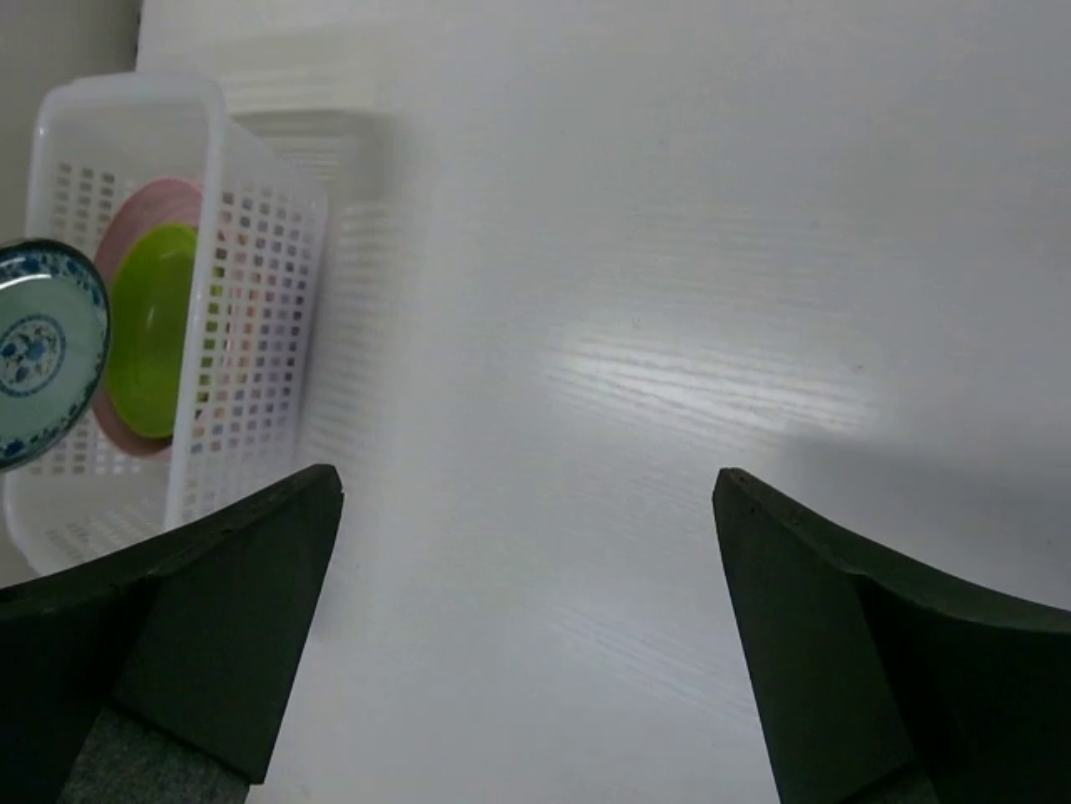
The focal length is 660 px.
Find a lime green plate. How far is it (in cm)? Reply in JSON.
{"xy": [151, 288], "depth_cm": 47.8}
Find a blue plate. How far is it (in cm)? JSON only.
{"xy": [54, 297], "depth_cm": 40.7}
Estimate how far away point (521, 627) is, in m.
0.36
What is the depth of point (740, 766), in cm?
28.8
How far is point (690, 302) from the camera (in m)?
0.30
